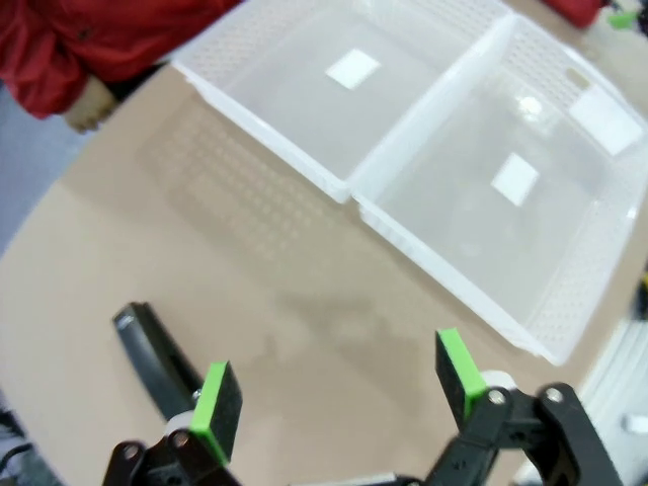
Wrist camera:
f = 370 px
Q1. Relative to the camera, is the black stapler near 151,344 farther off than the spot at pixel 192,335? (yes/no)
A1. no

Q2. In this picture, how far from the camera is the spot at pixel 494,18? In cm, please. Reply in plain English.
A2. The spot at pixel 494,18 sits 31.8 cm from the camera.

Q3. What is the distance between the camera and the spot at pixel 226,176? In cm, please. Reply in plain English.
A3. The estimated depth of the spot at pixel 226,176 from the camera is 34.4 cm.

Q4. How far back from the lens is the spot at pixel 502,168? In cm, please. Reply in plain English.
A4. The spot at pixel 502,168 appears at a camera distance of 33.7 cm.

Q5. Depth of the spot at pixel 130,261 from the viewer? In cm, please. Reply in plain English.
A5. In camera coordinates, the spot at pixel 130,261 has a depth of 32.8 cm.

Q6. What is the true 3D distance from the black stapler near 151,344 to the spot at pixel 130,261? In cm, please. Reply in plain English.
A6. A string stretched from the black stapler near 151,344 to the spot at pixel 130,261 would measure 10.2 cm.

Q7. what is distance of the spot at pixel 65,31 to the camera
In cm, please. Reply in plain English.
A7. The picture puts the spot at pixel 65,31 at a depth of 33.6 cm.

